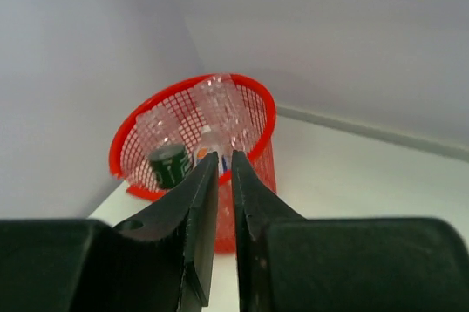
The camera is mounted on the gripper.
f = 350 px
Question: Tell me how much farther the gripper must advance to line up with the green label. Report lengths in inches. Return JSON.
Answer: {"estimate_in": 7.9}

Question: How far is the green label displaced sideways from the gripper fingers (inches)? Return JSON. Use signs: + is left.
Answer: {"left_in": 3.9}

